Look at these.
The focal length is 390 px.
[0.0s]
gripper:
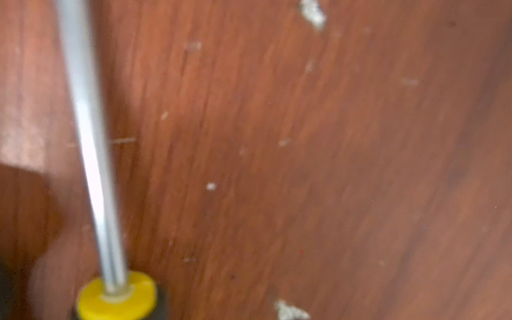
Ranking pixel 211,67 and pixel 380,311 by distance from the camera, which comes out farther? pixel 380,311
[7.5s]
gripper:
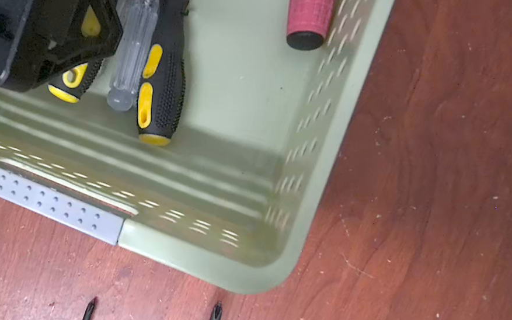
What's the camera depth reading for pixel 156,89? 21.1cm
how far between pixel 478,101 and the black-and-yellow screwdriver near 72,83 21.7cm
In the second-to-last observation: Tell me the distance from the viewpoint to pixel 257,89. 6.9cm
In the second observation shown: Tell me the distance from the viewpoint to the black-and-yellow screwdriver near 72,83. 21.1cm
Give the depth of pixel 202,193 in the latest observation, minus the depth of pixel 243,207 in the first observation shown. 15.3cm
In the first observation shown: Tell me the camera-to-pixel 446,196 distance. 8.5cm
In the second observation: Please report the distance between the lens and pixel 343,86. 15.5cm
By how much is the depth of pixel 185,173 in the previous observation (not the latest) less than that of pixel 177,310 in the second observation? 15.2cm
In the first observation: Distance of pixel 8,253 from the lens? 6.5cm
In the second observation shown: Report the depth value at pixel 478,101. 24.1cm
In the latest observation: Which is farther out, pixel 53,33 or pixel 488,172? pixel 488,172
